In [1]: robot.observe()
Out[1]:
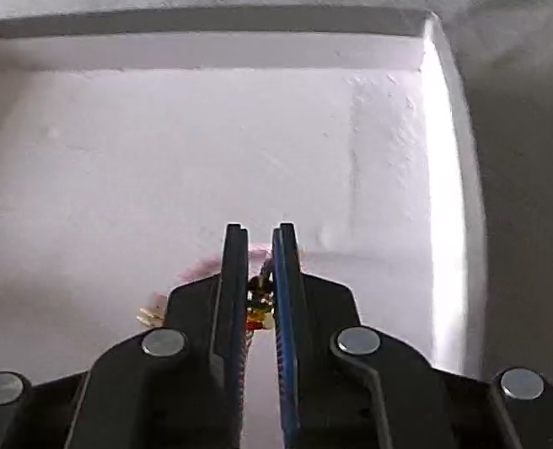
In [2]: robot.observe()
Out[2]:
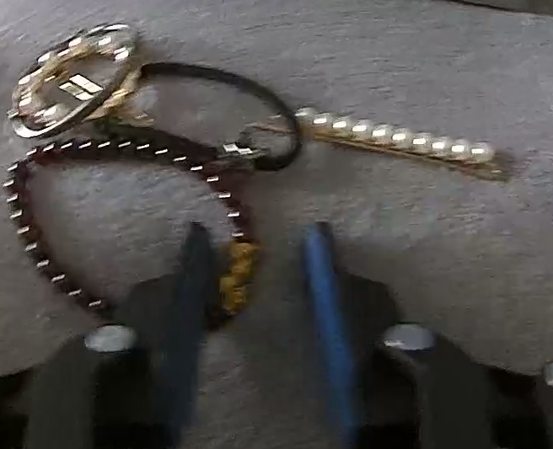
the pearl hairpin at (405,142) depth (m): 0.134
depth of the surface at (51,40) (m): 0.163
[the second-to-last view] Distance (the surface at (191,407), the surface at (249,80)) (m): 0.196
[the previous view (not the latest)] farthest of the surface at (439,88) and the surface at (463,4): surface at (463,4)
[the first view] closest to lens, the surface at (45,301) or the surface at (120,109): surface at (45,301)
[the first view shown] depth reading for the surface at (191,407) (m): 0.070
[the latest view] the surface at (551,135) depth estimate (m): 0.137
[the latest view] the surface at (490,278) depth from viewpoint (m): 0.117
